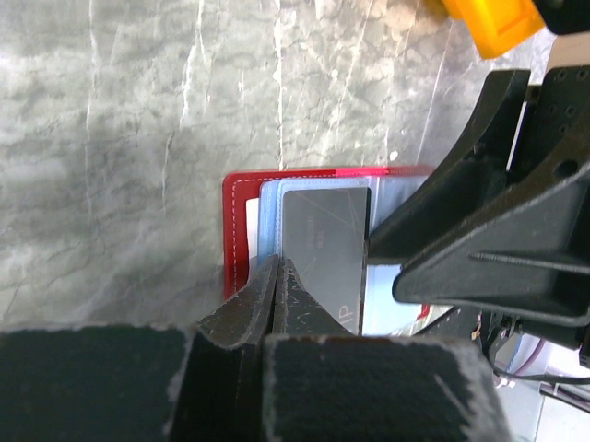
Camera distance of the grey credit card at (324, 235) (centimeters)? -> 16.7 centimeters
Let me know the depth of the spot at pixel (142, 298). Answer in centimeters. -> 12.3 centimeters
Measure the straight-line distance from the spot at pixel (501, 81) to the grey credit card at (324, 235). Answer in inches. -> 4.7 inches
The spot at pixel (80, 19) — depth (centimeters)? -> 9.7 centimeters
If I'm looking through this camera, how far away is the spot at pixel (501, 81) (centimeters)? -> 18.0 centimeters
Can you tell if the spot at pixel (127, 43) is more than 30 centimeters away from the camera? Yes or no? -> no
